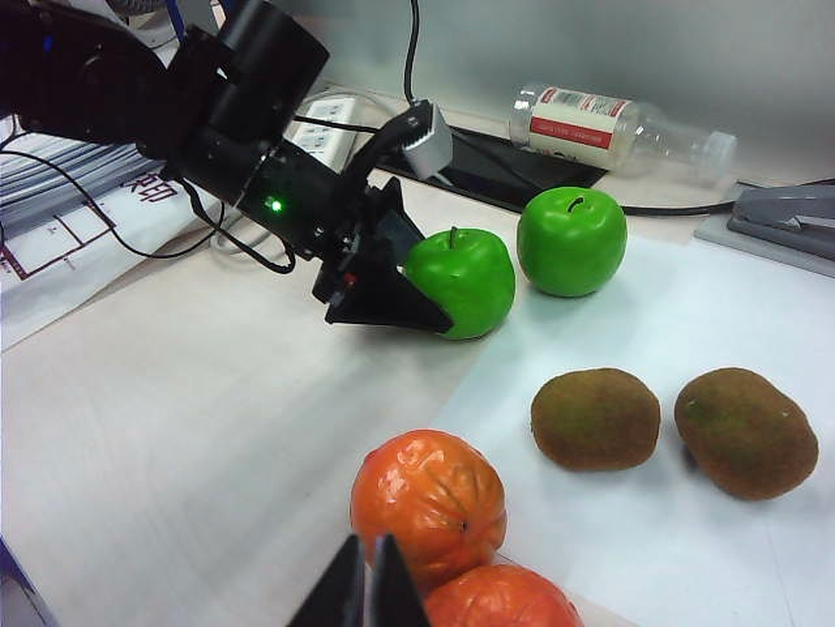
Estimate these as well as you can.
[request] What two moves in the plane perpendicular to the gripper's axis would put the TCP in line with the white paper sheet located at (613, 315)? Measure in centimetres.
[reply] Right by 14.1 centimetres, down by 14.9 centimetres.
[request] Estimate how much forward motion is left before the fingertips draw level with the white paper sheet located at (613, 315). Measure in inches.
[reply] Approximately 12.3 inches.
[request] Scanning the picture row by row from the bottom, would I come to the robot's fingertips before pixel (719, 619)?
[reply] No.
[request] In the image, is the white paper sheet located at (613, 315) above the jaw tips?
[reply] Yes.
